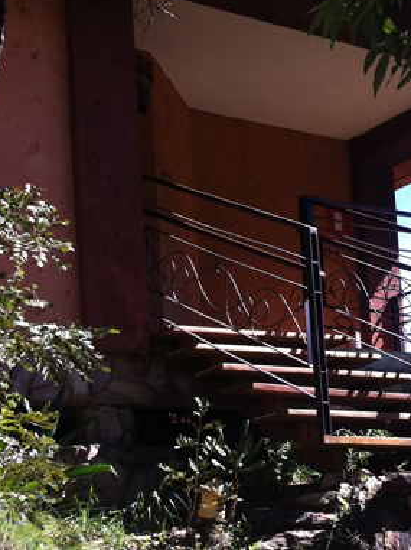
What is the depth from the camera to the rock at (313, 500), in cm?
505.3
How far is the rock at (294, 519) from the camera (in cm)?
494.1
